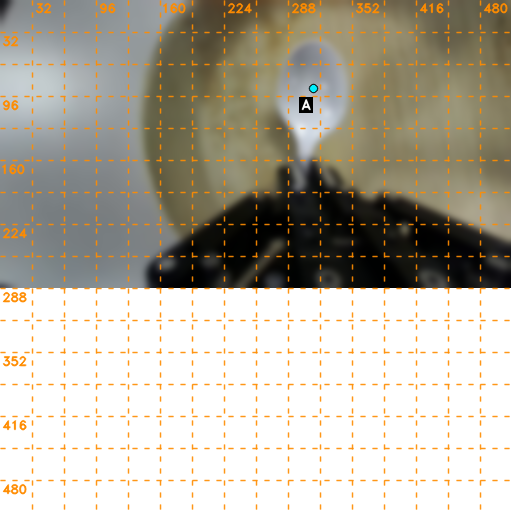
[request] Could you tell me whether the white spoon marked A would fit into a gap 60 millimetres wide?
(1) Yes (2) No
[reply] (1)
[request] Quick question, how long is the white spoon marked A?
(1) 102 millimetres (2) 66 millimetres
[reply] (2)
